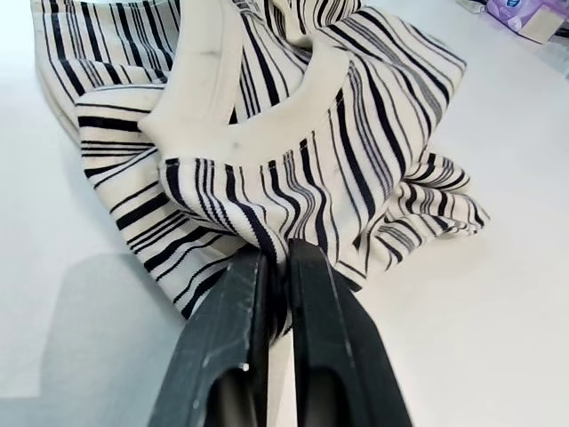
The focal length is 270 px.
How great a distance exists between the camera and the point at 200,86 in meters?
0.13

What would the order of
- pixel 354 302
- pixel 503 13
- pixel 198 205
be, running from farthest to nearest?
pixel 503 13 > pixel 198 205 > pixel 354 302

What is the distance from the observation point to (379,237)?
13.8cm

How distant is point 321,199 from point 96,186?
97mm

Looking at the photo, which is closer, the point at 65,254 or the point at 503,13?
the point at 65,254

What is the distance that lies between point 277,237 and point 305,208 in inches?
1.54

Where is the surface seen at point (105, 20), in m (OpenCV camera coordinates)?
(-0.114, -0.134, 0.170)

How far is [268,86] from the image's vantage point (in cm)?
14.3

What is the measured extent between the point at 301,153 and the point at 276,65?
0.06 m

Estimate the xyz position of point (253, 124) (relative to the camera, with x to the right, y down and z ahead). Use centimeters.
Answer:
(-1.4, -4.9, 12.7)

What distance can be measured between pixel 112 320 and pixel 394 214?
0.454 feet

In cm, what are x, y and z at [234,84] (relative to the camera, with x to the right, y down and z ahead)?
(-2.4, -7.2, 13.3)

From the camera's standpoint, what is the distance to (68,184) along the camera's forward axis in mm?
115

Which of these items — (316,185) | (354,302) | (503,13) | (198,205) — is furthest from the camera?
(503,13)

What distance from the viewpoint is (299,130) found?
0.446ft

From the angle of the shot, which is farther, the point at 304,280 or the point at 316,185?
the point at 316,185

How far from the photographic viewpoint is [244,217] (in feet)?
0.30

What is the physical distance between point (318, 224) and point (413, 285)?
0.06 metres

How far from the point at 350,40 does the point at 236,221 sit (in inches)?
6.21

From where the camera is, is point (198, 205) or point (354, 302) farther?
point (198, 205)

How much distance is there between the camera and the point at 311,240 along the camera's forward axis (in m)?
0.12

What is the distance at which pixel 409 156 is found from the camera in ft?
0.49

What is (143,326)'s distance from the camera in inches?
3.80
